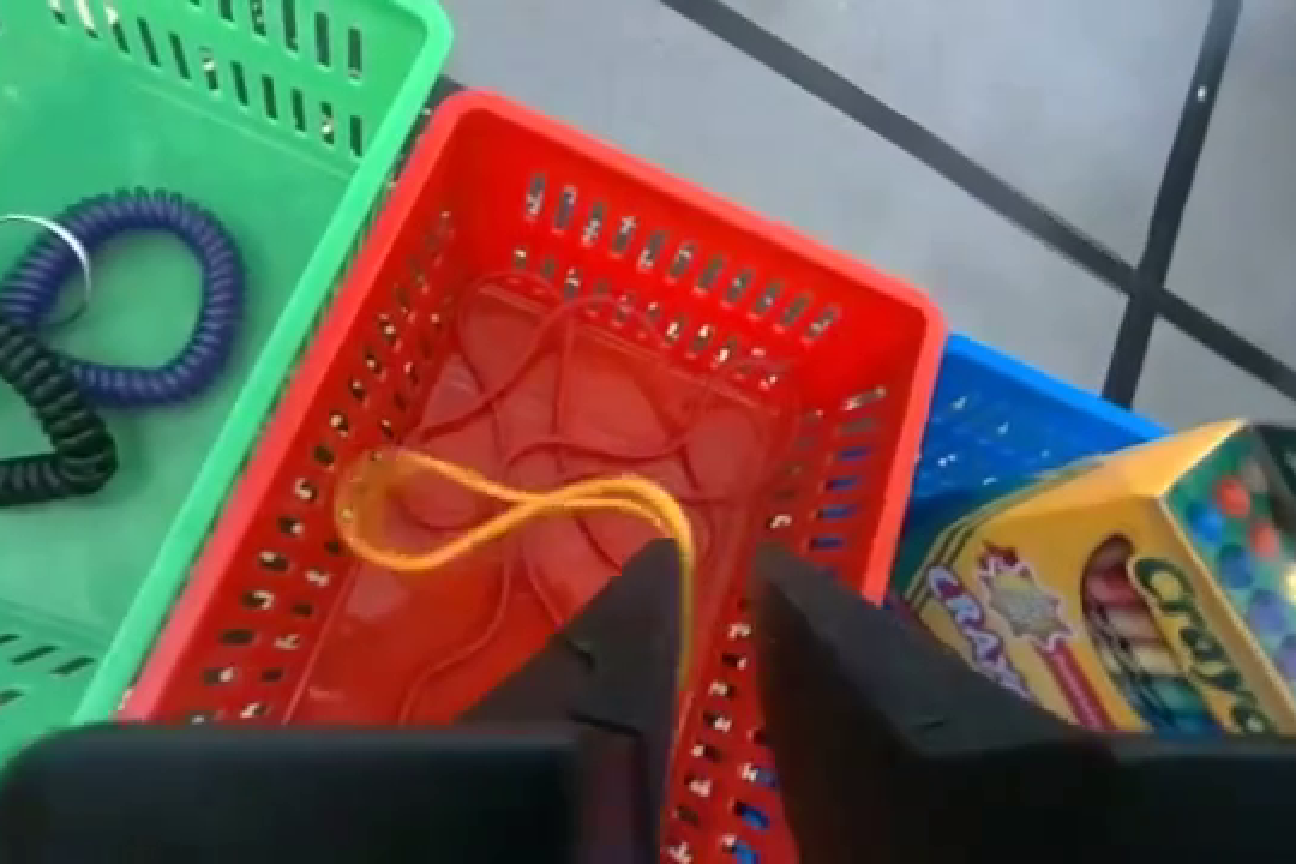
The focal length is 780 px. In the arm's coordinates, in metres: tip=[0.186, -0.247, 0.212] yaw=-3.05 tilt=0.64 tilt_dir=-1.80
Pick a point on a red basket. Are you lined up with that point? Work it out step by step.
Red basket: at (610, 241)
Spot straight below the gripper: (617, 592)
Error right in the picture ≈ -0.009 m
Error up in the picture ≈ 0.075 m
Picture right, in the arm's axes = (cos(yaw), sin(yaw)) = (cos(-3.05), sin(-3.05)) = (-0.996, -0.091)
Picture up, in the arm's axes = (-sin(yaw), cos(yaw)) = (0.091, -0.996)
Move = error right × picture right + error up × picture up = -0.009 × (-0.996, -0.091) + 0.075 × (0.091, -0.996) = (0.016, -0.074) m
Goal = tip + move = (0.186, -0.247) + (0.016, -0.074) = (0.202, -0.321) m
Length of the move = √(0.016² + (-0.074)²) = 0.076 m
Lined up (within 0.02 m)? 0.076 ≥ 0.02, so no
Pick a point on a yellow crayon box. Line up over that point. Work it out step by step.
Yellow crayon box: at (1141, 598)
Spot straight below the gripper: (617, 592)
Error right in the picture ≈ 0.079 m
Error up in the picture ≈ -0.003 m
Picture right, in the arm's axes = (cos(yaw), sin(yaw)) = (cos(-3.05), sin(-3.05)) = (-0.996, -0.091)
Picture up, in the arm's axes = (-sin(yaw), cos(yaw)) = (0.091, -0.996)
Move = error right × picture right + error up × picture up = 0.079 × (-0.996, -0.091) + (-0.003) × (0.091, -0.996) = (-0.079, -0.004) m
Goal = tip + move = (0.186, -0.247) + (-0.079, -0.004) = (0.107, -0.251) m
Length of the move = √((-0.079)² + (-0.004)²) = 0.079 m
Lined up before moving (within 0.02 m)? 0.079 ≥ 0.02, so no
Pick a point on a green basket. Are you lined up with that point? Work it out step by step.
Green basket: at (229, 97)
Spot straight below the gripper: (617, 592)
Error right in the picture ≈ -0.099 m
Error up in the picture ≈ 0.115 m
Picture right, in the arm's axes = (cos(yaw), sin(yaw)) = (cos(-3.05), sin(-3.05)) = (-0.996, -0.091)
Picture up, in the arm's axes = (-sin(yaw), cos(yaw)) = (0.091, -0.996)
Move = error right × picture right + error up × picture up = -0.099 × (-0.996, -0.091) + 0.115 × (0.091, -0.996) = (0.109, -0.106) m
Goal = tip + move = (0.186, -0.247) + (0.109, -0.106) = (0.295, -0.353) m
Length of the move = √(0.109² + (-0.106)²) = 0.152 m
Lined up (within 0.02 m)? 0.152 ≥ 0.02, so no
